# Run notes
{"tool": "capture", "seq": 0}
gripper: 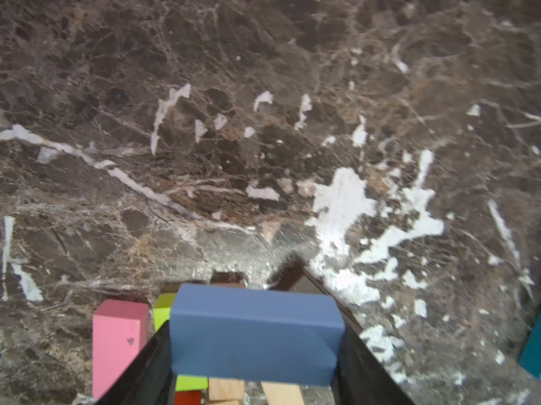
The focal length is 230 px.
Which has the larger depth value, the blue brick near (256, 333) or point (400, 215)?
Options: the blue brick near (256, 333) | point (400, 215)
point (400, 215)
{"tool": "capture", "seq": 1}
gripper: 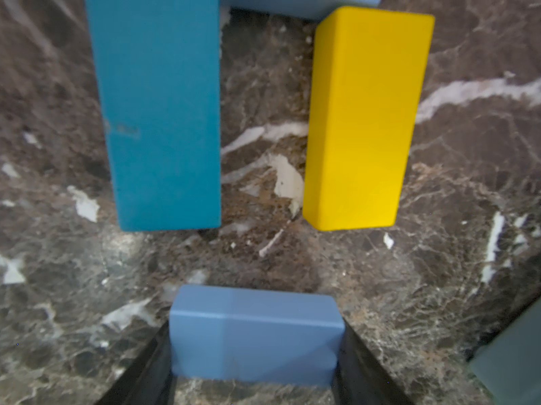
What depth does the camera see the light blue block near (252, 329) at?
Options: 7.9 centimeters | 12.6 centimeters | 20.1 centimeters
7.9 centimeters
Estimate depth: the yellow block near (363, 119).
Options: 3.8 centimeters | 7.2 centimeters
7.2 centimeters
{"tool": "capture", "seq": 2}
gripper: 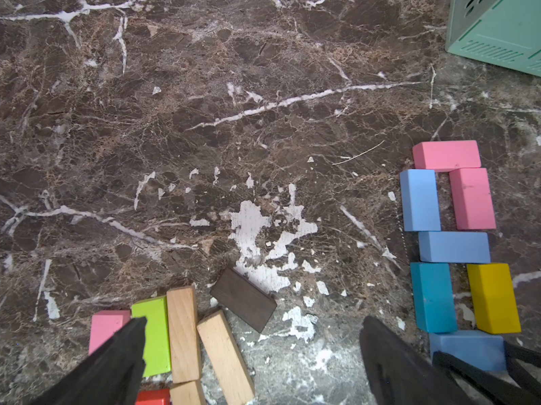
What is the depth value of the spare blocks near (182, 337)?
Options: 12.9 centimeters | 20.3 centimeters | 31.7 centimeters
20.3 centimeters
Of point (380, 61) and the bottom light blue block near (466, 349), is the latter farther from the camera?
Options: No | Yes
No
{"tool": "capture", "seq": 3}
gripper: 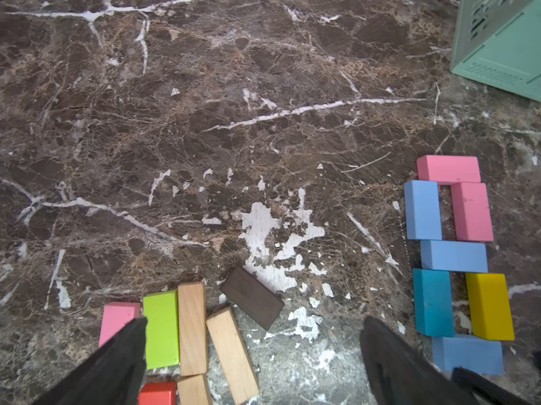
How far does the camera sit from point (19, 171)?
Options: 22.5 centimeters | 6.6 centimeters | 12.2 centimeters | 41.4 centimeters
22.5 centimeters
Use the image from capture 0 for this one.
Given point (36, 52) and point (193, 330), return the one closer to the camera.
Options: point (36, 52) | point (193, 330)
point (193, 330)
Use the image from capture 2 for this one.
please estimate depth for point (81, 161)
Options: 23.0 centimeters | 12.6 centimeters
23.0 centimeters
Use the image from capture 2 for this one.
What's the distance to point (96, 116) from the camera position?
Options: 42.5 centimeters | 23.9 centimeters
23.9 centimeters
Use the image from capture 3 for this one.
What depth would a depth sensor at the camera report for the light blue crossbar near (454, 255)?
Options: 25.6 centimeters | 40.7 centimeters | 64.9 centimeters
25.6 centimeters
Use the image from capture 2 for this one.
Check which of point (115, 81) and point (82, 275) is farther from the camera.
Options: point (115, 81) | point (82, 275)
point (115, 81)
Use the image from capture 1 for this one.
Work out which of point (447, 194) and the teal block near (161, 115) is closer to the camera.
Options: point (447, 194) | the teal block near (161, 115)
the teal block near (161, 115)
